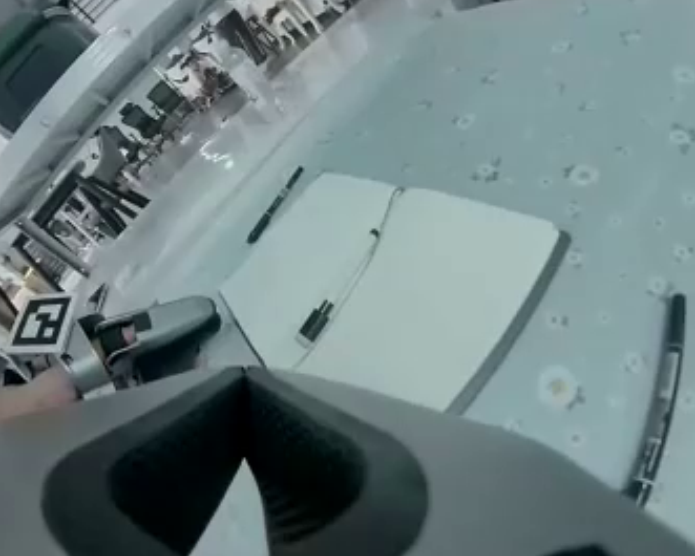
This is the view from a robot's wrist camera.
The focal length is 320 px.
What is the Euclidean distance between pixel (465,156) and the notebook located at (418,282)? (Unit: inches) A rough figure will do. Tell me briefly.
Answer:
Approximately 6 in.
The notebook located at (418,282) closer than 6 in to the lens? (Y/N)
Answer:
N
Tell me how far into the scene pixel (248,34) sits, measured from the camera. (Unit: inches) A rough figure will do. Tell me briefly.
Answer:
125 in from the camera.
Determine whether pixel (360,82) or pixel (465,156) is closer to the camera. Answer in a sentence.
Answer:
Pixel (465,156) is nearer the lens.
Compared with pixel (124,349), is pixel (22,129) closer to the camera? (Y/N)
Answer:
N
Measure the straight-line distance from pixel (129,347) to pixel (360,82). (Unit: inches) A rough figure will do. Answer in a sentence.
Answer:
I get 21 in.
